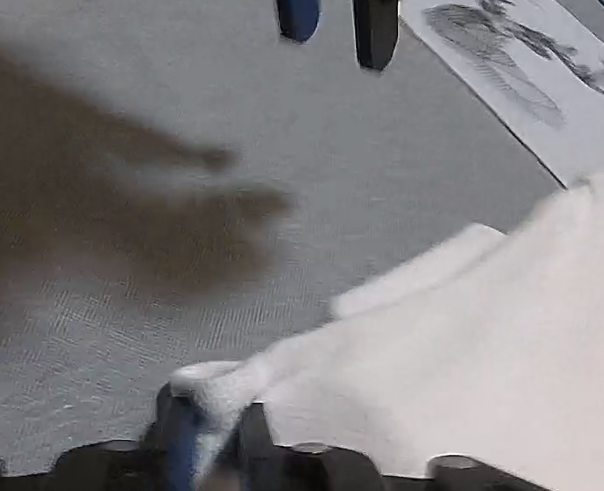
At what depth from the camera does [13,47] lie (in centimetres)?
25.5

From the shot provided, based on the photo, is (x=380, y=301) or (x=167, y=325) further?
(x=380, y=301)

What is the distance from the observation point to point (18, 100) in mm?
233

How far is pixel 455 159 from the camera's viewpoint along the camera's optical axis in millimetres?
330

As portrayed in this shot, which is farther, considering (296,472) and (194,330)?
(194,330)

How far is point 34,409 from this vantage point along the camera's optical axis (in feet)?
0.522

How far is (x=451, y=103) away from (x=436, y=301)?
0.185 meters

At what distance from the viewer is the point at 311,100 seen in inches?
12.23

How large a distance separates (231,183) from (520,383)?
0.421ft

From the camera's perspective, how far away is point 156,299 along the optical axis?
0.652ft

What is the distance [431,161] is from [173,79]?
13.1 centimetres

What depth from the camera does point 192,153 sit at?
251 millimetres

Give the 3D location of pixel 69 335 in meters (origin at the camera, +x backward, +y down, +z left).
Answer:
(-0.178, 0.026, 0.066)

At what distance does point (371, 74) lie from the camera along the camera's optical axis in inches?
13.94

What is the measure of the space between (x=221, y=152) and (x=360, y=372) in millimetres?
121

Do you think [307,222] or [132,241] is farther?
[307,222]

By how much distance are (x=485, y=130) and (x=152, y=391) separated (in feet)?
0.864

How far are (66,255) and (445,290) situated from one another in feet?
0.418

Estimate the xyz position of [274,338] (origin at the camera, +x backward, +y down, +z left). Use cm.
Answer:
(-20.8, 2.9, 0.9)

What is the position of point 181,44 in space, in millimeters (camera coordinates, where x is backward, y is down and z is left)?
(-302, -97, 56)

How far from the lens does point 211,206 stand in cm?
23.6

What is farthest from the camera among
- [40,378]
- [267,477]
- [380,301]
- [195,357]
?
[380,301]

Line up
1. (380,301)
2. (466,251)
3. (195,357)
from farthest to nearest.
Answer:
(466,251) → (380,301) → (195,357)
